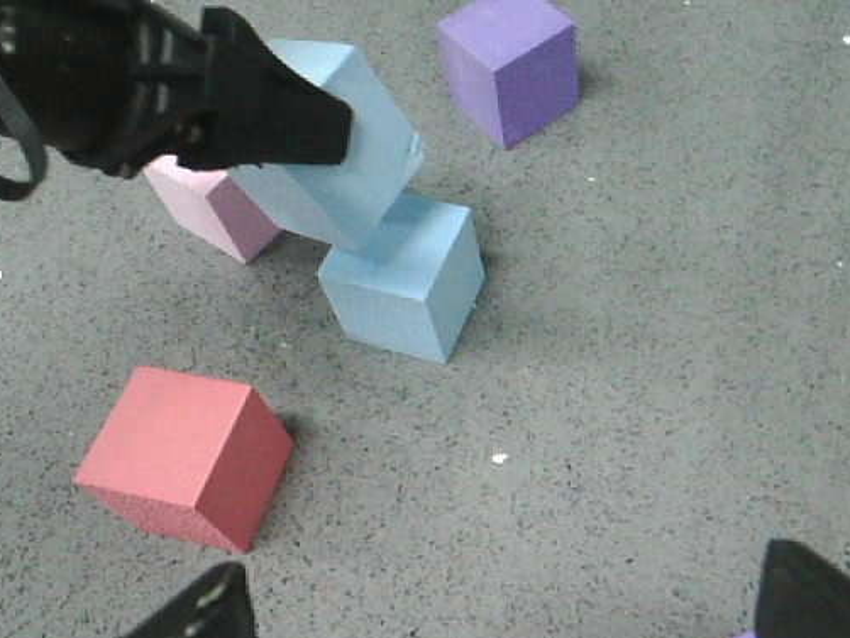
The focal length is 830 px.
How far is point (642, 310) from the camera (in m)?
0.451
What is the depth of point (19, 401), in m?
0.467
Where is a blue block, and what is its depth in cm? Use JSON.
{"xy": [403, 291], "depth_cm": 39.9}
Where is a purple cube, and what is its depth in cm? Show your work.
Location: (508, 49)
Opposite edges: (447, 76), (576, 71)
Apparent span = √((576 − 447)² + (76 − 71)²) = 129 px
Real span ≈ 8.0 cm
Distance from the camera = focal length × real span ÷ apparent span = 830 × 8.0 ÷ 129 = 51.5 cm
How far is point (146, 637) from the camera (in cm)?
9.3
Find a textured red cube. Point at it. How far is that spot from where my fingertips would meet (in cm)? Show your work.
Where the fingertips would meet: pixel (519, 615), depth ≈ 11.7 cm
Textured red cube: pixel (188, 456), depth ≈ 36.6 cm
Forward = object depth − fingertip depth = 36.6 − 11.7 = 24.9 cm
Right of the fingertips ≈ -13.8 cm
Down from the fingertips ≈ -0.2 cm
Straight-line distance = √(forward² + right² + down²) = √(24.9² + (-13.8)² + (-0.2)²) = 28.5 cm
